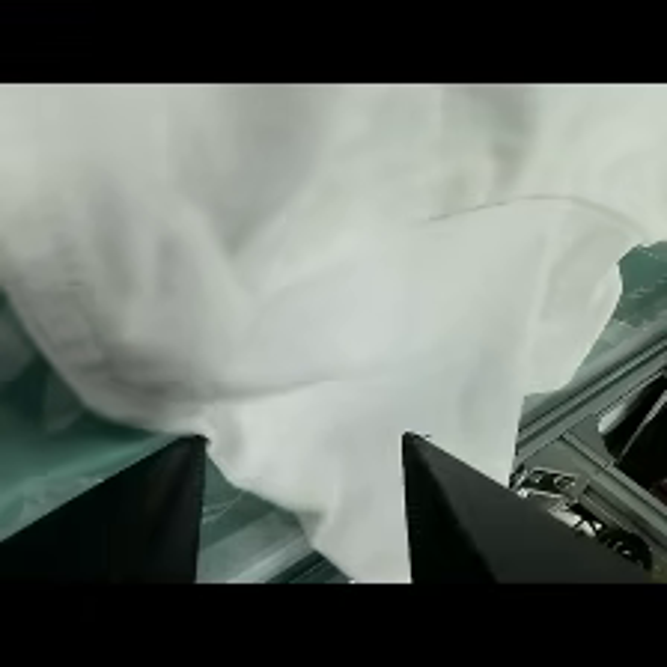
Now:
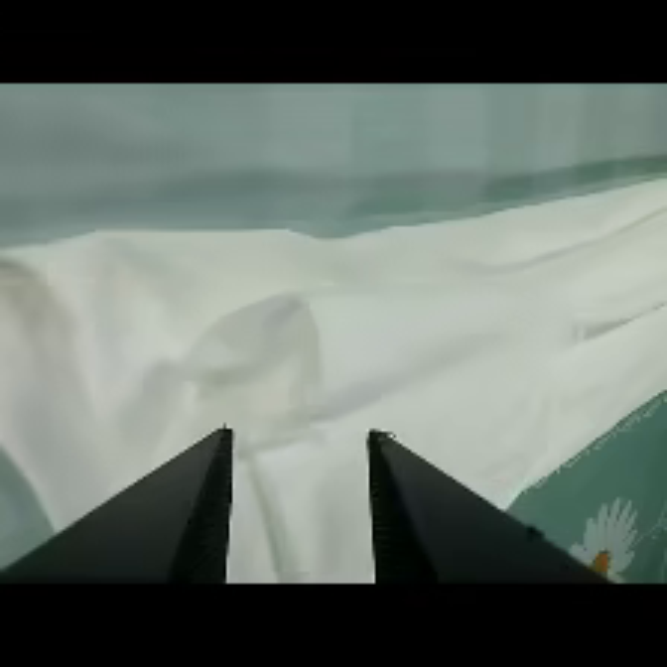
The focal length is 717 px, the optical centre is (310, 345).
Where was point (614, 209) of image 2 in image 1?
out of view
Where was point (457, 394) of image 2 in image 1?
out of view
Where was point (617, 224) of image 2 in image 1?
out of view
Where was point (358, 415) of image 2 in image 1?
out of view
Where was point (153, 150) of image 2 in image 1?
out of view
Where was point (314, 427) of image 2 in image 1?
out of view
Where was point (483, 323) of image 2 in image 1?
out of view
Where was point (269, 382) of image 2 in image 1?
out of view
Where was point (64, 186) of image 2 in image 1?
out of view
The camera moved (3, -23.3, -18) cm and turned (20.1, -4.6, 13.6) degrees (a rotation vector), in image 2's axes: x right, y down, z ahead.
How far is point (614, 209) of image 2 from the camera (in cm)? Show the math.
Same point in image 1: out of view, so can't triangulate
Estimated depth ≈ 41.0 cm
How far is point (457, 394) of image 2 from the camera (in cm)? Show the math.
Same point in image 1: out of view, so can't triangulate
Estimated depth ≈ 34.9 cm
